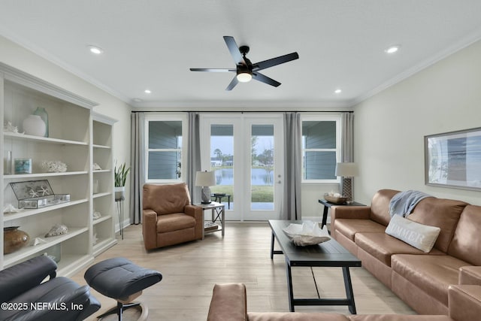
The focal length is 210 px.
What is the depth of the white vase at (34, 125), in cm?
220.7
